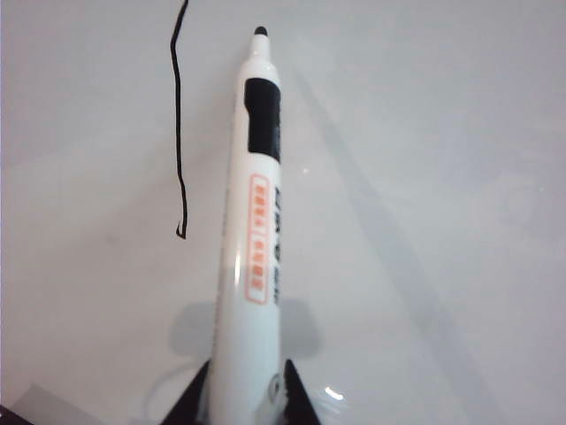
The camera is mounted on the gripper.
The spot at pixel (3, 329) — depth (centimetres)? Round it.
36 cm
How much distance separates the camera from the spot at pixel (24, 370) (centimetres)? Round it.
38 cm
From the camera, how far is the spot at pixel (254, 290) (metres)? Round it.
0.09 m
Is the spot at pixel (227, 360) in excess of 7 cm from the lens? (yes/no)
Yes
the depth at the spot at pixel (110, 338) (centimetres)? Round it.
32 cm
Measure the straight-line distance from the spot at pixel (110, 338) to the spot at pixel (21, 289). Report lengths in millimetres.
86 mm
